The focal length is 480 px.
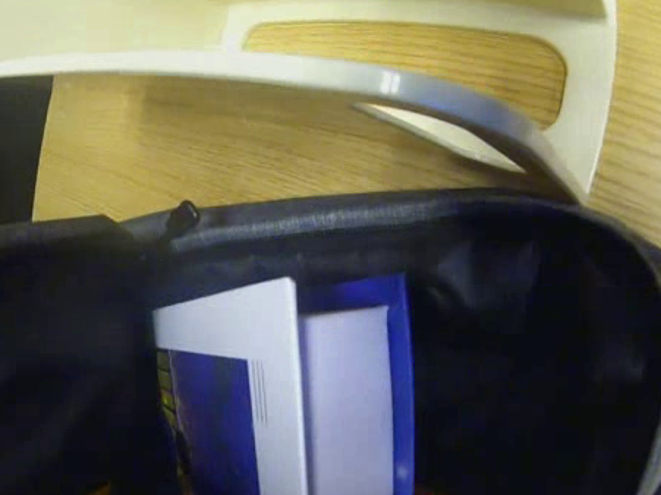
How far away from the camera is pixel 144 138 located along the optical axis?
328mm

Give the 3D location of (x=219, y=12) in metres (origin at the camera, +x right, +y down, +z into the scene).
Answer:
(-0.058, -0.166, 0.251)

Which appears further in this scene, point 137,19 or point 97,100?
point 97,100

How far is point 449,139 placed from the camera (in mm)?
192

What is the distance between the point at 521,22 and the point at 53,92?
0.473 meters

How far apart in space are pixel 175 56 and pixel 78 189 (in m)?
0.388

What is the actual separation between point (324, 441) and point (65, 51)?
228 mm

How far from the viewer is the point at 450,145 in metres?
0.191

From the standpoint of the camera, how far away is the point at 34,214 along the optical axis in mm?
479

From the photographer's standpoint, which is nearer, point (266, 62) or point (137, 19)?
point (266, 62)

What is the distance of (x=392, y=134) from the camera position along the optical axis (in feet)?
0.700

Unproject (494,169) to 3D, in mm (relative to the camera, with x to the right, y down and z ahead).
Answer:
(69, -38, 186)

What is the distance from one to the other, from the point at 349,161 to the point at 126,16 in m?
0.148

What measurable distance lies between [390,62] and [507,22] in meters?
0.062

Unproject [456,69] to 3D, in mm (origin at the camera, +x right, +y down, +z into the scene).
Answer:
(59, -89, 190)

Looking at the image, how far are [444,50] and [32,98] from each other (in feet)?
1.495

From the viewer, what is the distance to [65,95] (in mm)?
412

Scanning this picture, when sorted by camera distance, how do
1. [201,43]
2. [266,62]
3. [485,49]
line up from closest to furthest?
[266,62], [485,49], [201,43]

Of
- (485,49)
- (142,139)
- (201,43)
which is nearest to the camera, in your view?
(485,49)

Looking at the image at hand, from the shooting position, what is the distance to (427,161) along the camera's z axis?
0.204 m

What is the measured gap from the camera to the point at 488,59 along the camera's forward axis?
7.14 inches

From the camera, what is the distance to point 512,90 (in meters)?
0.177
